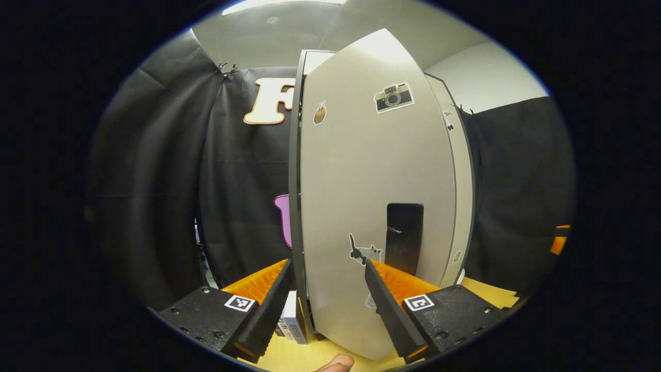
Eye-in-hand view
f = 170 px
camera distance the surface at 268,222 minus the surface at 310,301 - 33.7 centimeters
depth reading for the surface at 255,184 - 61.8 centimeters
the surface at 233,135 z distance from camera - 58.6 centimeters
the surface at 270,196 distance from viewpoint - 63.3 centimeters
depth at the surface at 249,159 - 61.1 centimeters
